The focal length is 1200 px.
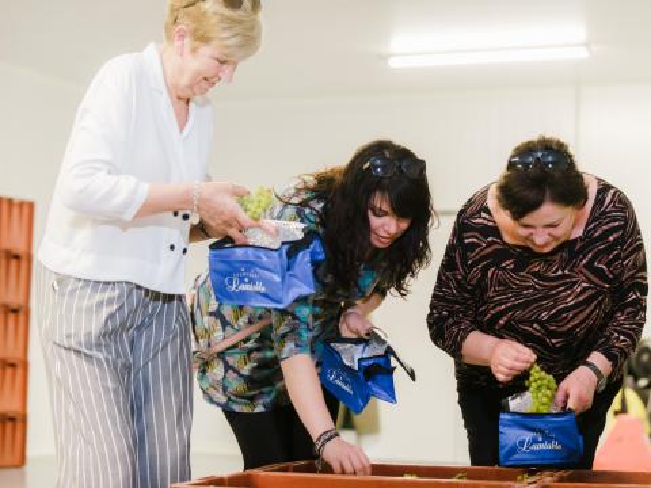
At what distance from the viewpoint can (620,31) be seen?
722 centimetres

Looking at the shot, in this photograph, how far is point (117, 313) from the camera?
2.38 m

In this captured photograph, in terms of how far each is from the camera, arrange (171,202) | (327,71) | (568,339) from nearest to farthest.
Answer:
(171,202) < (568,339) < (327,71)

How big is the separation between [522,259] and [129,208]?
3.55ft

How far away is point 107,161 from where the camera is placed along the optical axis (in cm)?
230

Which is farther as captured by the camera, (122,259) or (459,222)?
(459,222)

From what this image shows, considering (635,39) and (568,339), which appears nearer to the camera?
(568,339)

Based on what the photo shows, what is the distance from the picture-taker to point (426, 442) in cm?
927

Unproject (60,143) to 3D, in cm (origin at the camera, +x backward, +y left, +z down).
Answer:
(-940, 206, -79)

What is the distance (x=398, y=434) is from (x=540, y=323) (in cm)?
655

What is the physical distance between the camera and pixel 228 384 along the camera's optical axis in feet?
9.14

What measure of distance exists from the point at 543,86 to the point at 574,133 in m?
0.42

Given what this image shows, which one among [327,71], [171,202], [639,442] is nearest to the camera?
[171,202]

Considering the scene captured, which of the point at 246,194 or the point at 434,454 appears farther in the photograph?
the point at 434,454

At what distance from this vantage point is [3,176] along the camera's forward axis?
874 centimetres

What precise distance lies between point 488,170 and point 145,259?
6.88 meters

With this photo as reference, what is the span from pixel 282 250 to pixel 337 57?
231 inches

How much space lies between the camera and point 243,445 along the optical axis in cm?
284

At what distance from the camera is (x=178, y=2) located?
241cm

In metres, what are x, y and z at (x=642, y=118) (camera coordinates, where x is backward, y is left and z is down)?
(-8.72, -2.31, -0.92)

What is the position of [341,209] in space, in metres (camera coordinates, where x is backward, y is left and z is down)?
(-2.57, -0.03, -0.07)

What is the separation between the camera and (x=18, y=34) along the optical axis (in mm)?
7791

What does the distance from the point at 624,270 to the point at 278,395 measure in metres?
0.89
